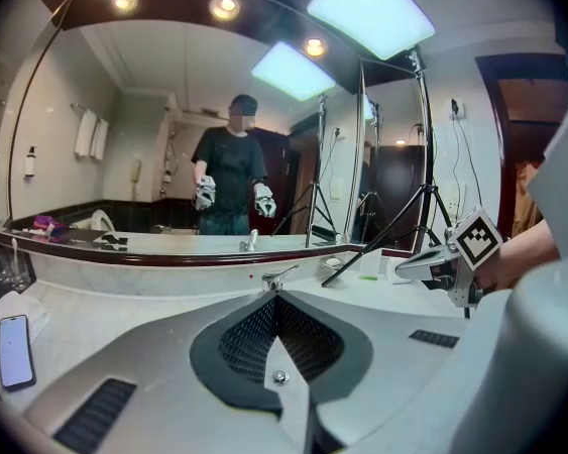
The surface at column 209, row 338 and the surface at column 318, row 330 sit about 5 cm from each other.
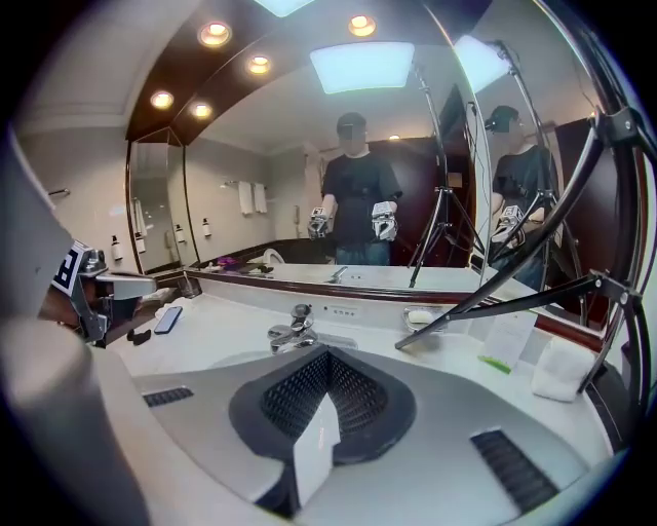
The surface at column 340, row 303 and the surface at column 307, row 176 sit about 186 cm from each other.
